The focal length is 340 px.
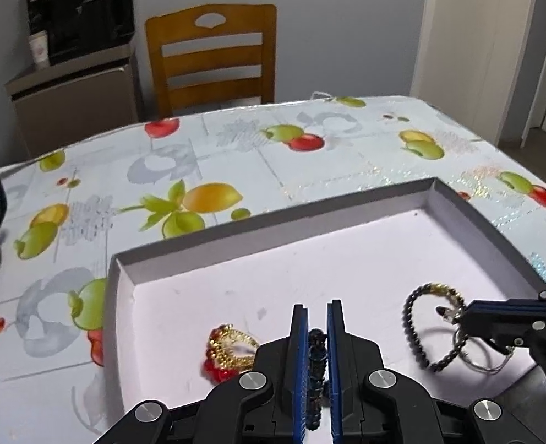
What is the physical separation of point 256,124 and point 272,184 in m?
0.157

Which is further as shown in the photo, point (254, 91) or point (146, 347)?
point (254, 91)

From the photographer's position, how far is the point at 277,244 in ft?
0.913

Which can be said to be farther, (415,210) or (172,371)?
(415,210)

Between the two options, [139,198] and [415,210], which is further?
[139,198]

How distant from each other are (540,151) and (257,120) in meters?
2.679

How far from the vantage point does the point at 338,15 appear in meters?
1.211

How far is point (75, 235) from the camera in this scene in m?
0.305

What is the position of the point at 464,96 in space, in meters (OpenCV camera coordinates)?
(1.164, -0.800, 1.767)

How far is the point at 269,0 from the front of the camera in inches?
43.73

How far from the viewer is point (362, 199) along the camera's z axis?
28.2cm

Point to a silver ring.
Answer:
(476,355)

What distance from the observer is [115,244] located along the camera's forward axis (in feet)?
0.969

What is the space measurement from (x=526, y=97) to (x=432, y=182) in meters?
2.380

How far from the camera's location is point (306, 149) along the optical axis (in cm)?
41.5

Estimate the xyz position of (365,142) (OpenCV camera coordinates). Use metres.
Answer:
(0.121, -0.107, 0.433)

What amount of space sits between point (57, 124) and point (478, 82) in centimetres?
225.4

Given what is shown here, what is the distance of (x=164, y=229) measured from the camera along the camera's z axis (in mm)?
308
